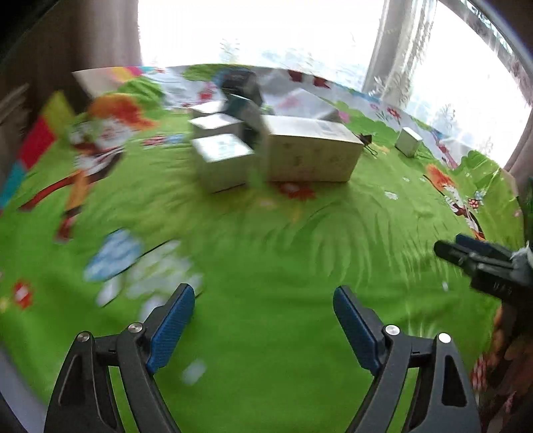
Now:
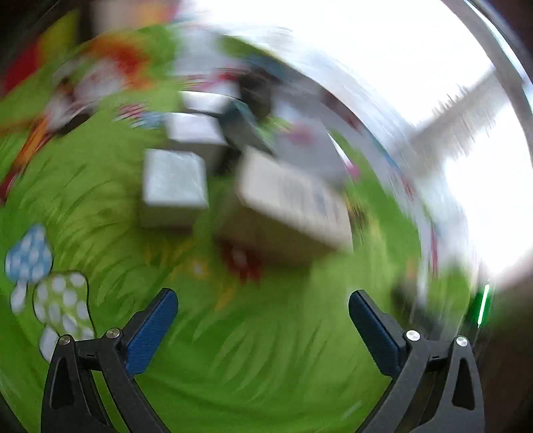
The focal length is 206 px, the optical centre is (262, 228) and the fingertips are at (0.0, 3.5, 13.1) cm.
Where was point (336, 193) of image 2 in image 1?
[336, 123]
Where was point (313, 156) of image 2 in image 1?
[305, 109]
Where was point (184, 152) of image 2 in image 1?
[217, 135]
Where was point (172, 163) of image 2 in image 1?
[214, 141]
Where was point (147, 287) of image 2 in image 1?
[235, 226]
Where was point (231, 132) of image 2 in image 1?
[240, 115]
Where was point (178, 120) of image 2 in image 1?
[200, 120]
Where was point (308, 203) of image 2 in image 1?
[320, 131]
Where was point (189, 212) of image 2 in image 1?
[242, 168]
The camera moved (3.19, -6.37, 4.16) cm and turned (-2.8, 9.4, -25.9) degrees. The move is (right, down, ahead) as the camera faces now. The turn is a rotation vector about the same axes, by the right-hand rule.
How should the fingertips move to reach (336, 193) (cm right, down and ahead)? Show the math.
Match in image 1: (336, 123)
Lens distortion: too large to triangulate
Estimated depth: about 17.5 cm
Right of the camera: about 6.6 cm
Down from the camera: about -3.2 cm
From the fingertips = (right, down, depth) - fingertips = (6.6, -3.2, 17.5) - (0.0, 3.5, 13.1) = (6.6, -6.7, 4.4) cm
Would the fingertips close on that exact spot? no
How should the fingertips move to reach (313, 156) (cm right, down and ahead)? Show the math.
Match in image 1: (305, 109)
Lens distortion: too large to triangulate
Estimated depth: about 19.4 cm
Right of the camera: about 5.1 cm
Down from the camera: about -7.3 cm
From the fingertips = (right, down, depth) - fingertips = (5.1, -7.3, 19.4) - (0.0, 3.5, 13.1) = (5.1, -10.8, 6.3) cm
Would the fingertips close on that exact spot? no
